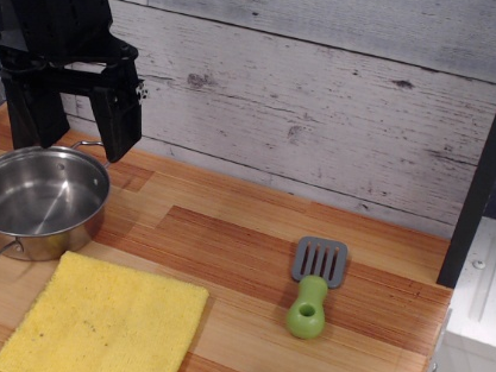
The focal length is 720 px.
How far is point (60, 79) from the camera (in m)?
0.41
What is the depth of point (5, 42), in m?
0.42
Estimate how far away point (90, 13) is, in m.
0.40
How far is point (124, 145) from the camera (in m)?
0.43
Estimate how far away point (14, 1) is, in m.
0.38
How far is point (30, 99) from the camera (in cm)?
43.2
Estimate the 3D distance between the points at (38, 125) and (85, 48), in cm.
6.8
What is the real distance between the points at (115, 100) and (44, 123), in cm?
7.2
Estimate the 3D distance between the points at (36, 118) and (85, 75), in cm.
4.8
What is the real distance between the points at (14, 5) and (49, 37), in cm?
2.4
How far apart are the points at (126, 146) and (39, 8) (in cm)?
9.1
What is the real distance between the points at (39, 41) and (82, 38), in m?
0.02
